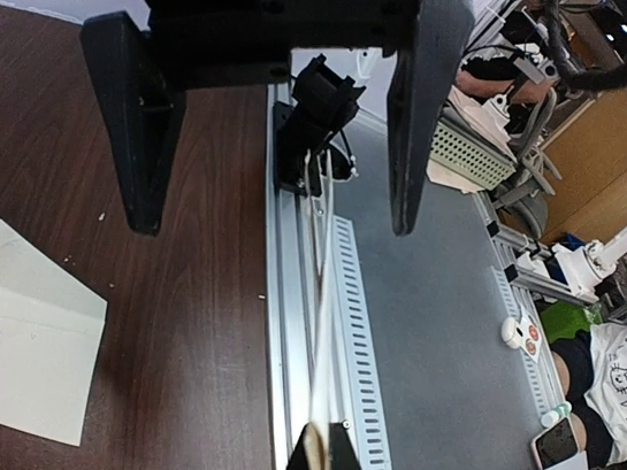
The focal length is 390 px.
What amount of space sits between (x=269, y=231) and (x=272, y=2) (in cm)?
35.1

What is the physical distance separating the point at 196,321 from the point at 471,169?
2.298 feet

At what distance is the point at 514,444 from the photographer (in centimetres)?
44.6

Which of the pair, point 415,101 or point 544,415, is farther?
point 544,415

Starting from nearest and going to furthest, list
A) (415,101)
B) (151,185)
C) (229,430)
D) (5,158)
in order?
1. (415,101)
2. (151,185)
3. (229,430)
4. (5,158)

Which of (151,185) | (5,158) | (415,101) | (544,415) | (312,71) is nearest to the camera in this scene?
(415,101)

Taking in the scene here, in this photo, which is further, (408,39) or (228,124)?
(228,124)

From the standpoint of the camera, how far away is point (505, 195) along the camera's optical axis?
1859 millimetres

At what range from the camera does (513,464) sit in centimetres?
42.1

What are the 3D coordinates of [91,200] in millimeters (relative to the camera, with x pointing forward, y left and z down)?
(351, 227, -36)

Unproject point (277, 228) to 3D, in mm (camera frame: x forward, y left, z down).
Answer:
(463, 43, -8)

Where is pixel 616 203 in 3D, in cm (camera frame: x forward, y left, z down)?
(194.0, -191.7, -20.3)

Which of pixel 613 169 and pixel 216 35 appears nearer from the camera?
pixel 216 35

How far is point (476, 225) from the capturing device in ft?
2.446

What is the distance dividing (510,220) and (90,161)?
2.053 m

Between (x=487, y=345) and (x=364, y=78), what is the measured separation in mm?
426

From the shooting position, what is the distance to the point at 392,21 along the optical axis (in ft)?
0.380

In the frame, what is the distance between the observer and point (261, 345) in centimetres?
36.1

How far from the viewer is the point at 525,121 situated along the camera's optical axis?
5.878 ft

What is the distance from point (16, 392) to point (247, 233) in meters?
0.291

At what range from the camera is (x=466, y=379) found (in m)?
0.472

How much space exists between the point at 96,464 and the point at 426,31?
1.077 feet

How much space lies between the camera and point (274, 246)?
0.444 m
